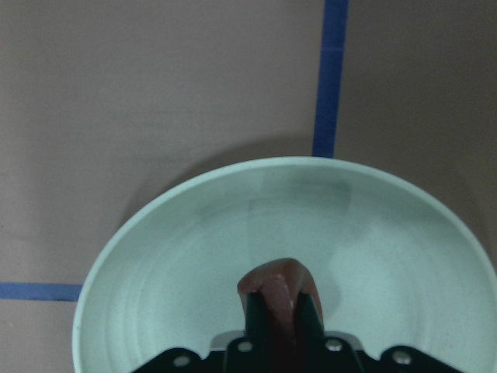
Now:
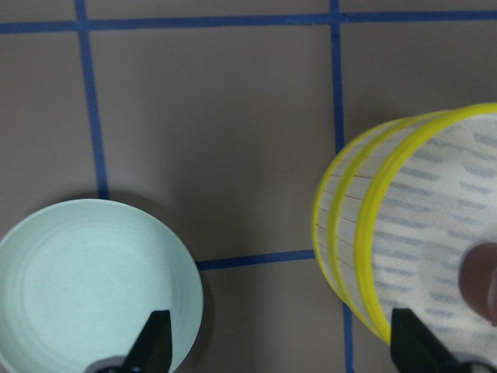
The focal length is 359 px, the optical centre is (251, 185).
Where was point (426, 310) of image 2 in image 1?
out of view
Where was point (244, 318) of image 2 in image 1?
out of view
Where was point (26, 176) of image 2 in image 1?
[168, 86]
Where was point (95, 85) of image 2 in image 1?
out of view
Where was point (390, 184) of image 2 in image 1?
out of view
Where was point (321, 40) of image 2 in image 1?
out of view
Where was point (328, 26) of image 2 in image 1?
out of view
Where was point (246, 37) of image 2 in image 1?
out of view
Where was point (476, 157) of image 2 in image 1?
out of view
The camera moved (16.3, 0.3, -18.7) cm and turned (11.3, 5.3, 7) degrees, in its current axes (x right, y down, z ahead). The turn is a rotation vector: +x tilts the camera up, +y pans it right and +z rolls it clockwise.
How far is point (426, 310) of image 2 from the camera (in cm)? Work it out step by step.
In image 1: out of view, so can't triangulate
Depth ≈ 30.6 cm
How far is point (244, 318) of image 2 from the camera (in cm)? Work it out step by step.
In image 1: out of view, so can't triangulate
Depth ≈ 38.2 cm
